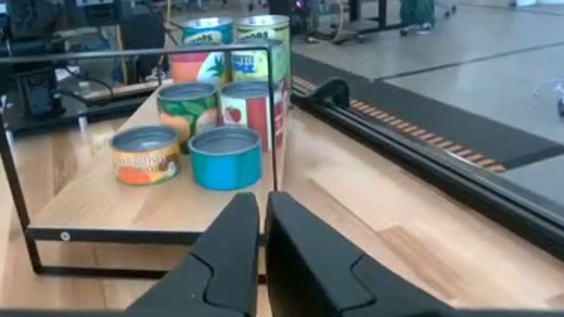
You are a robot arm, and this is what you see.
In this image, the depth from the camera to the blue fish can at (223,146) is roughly 0.430 m.
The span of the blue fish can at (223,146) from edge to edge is 0.061 m.
